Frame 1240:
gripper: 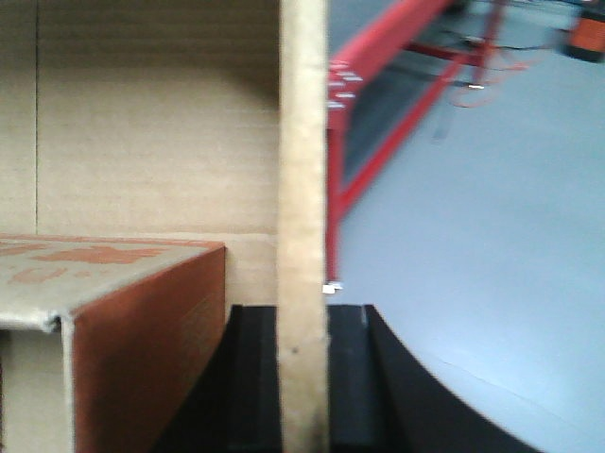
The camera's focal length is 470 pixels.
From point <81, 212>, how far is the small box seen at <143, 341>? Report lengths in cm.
13.1
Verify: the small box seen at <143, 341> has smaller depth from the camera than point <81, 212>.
Yes.
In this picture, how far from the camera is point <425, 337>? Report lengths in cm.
107.1
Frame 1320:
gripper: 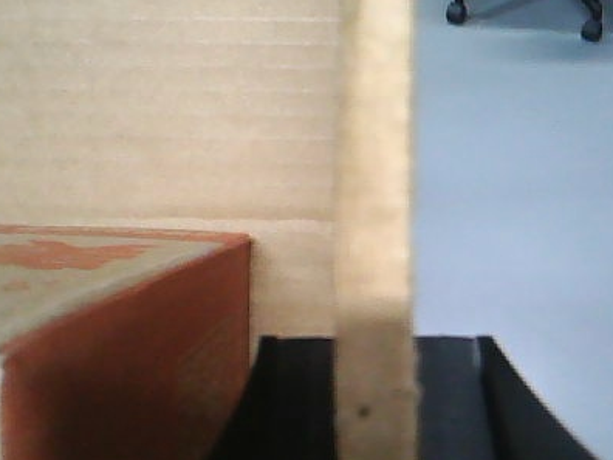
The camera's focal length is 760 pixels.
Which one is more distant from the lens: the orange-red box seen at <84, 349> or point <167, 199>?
point <167, 199>
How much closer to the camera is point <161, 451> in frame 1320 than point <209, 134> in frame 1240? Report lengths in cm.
4.4
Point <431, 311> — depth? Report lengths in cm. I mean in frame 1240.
109.3
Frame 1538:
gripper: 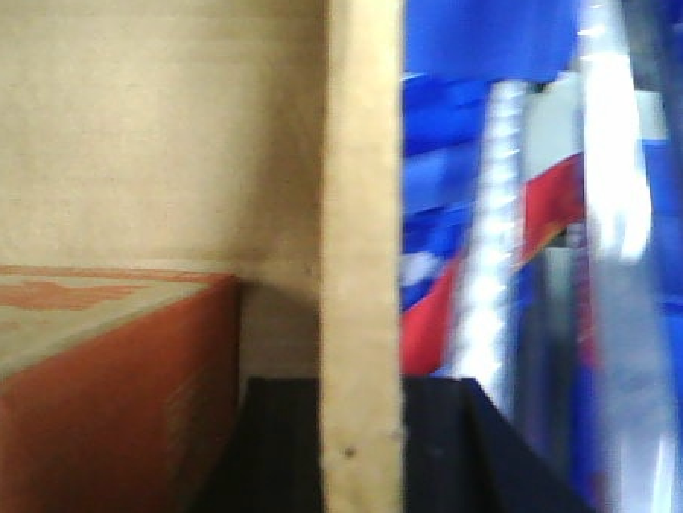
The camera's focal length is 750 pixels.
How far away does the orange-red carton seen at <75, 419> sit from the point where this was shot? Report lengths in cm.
15.9
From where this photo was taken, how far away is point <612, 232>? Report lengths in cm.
55.2
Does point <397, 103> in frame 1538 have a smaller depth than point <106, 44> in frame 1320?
Yes.
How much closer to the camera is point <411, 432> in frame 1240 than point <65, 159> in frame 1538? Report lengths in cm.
19.0
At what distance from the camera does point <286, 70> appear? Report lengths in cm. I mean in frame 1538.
24.8
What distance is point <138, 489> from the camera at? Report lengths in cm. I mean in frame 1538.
19.2
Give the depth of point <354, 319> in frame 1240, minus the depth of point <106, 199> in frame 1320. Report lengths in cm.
-15.9
